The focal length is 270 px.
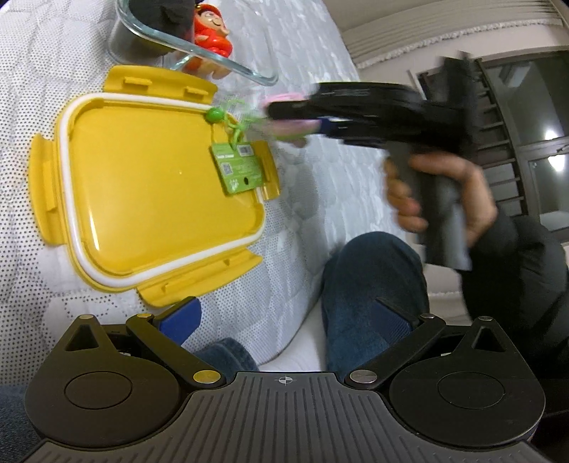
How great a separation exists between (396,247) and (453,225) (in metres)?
0.160

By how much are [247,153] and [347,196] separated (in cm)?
26.2

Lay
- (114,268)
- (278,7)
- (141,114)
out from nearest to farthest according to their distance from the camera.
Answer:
(114,268) → (141,114) → (278,7)

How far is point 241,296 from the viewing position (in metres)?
0.230

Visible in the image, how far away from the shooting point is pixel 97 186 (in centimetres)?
13.5

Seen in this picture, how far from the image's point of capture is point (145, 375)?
0.056 metres

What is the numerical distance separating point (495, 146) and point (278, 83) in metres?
1.736

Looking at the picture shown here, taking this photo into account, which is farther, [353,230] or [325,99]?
[353,230]

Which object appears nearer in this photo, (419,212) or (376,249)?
(419,212)

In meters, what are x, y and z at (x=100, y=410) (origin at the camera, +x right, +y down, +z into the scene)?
(-0.042, 0.040, 0.039)

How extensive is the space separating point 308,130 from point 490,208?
0.590 feet

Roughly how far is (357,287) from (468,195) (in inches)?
6.94

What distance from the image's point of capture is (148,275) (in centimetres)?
15.2

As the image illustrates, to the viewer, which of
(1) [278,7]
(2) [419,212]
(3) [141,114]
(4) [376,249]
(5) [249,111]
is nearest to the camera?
(3) [141,114]

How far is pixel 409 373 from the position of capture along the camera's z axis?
0.192 ft

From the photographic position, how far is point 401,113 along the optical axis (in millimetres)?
163

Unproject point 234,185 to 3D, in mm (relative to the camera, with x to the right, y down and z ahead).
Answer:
(-45, -43, 230)

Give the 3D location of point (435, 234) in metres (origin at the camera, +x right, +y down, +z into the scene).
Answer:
(0.120, 0.000, 0.189)

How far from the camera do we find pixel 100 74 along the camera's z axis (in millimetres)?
139

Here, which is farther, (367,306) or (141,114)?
(367,306)

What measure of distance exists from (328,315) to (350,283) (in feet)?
0.155

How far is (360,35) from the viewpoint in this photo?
4.708 feet

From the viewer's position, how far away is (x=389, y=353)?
0.230 feet
